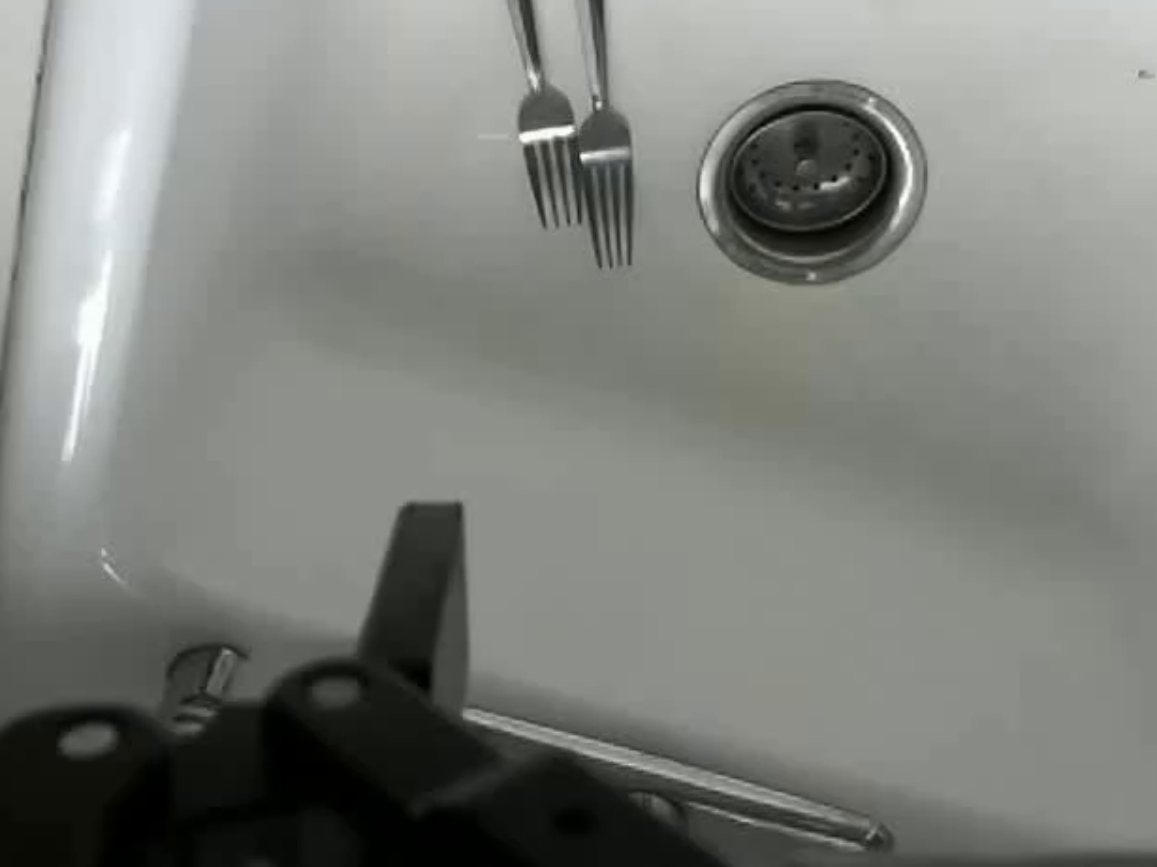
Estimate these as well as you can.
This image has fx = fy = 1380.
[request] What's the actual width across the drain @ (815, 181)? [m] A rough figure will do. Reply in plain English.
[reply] It's about 0.11 metres across.
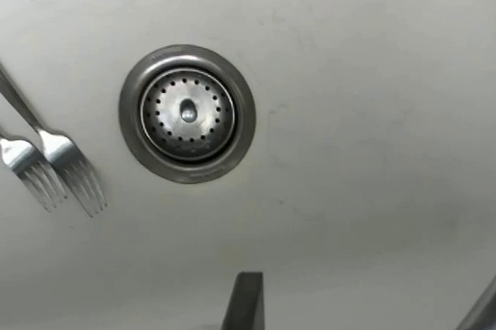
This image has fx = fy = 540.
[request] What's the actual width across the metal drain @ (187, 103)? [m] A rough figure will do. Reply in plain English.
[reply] It's about 0.11 metres across.
